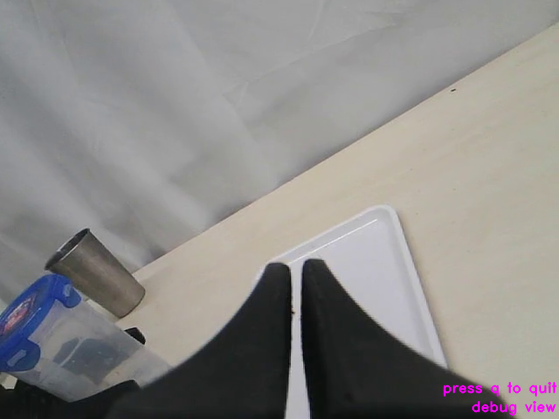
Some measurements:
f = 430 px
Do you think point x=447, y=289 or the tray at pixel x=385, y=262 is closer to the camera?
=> point x=447, y=289
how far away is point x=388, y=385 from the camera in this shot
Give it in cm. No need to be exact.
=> about 6 cm
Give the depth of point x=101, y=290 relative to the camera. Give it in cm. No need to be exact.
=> about 71 cm
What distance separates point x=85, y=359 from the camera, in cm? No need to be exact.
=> about 38 cm
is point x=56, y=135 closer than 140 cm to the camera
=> yes
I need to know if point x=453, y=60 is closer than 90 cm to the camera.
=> yes
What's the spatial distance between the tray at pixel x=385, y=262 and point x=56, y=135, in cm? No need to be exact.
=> about 59 cm
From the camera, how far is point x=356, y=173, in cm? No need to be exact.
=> about 62 cm
